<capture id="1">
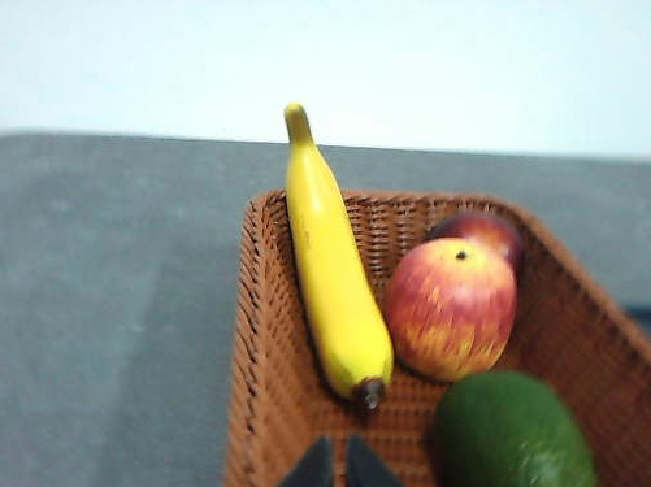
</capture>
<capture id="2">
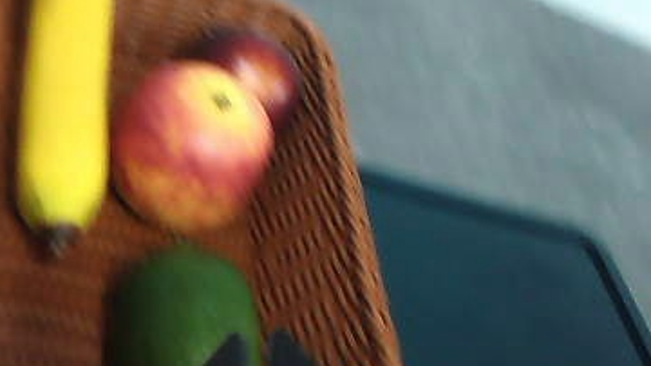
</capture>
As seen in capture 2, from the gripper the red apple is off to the left.
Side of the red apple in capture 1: right.
